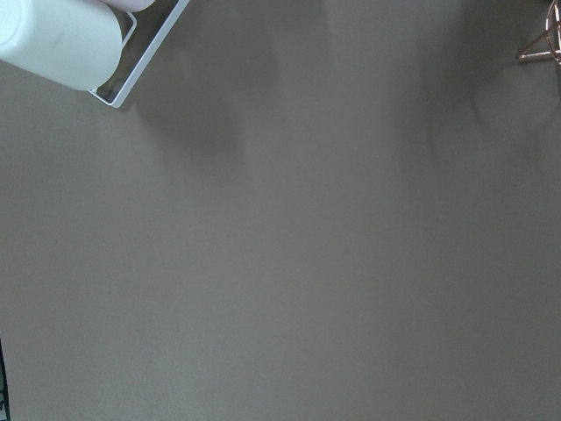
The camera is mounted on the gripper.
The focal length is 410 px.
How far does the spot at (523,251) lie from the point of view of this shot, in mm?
387 mm.
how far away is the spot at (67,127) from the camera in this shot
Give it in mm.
432 mm.
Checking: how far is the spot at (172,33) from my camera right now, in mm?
418 mm.
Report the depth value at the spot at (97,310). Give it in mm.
433 mm.
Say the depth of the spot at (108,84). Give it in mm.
422 mm.
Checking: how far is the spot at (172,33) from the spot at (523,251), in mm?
408 mm.
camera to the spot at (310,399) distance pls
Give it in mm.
411 mm.
